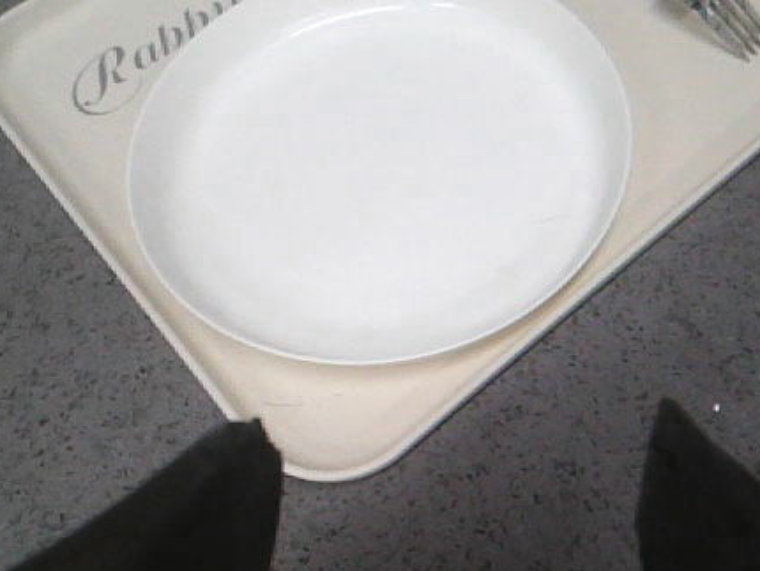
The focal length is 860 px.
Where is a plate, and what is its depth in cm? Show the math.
Pixel: (380, 158)
Edge pixels: (129, 160), (630, 160)
Size in the image = 630 − 129 = 501 px
Real size ≈ 18.3 cm
Distance from the camera = focal length × real size ÷ size in the image = 860 × 18.3 ÷ 501 = 31.4 cm
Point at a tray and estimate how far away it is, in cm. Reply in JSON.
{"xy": [66, 68], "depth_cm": 37.5}
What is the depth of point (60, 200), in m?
0.33
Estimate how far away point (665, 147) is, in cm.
33.0
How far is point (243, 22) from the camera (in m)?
0.36
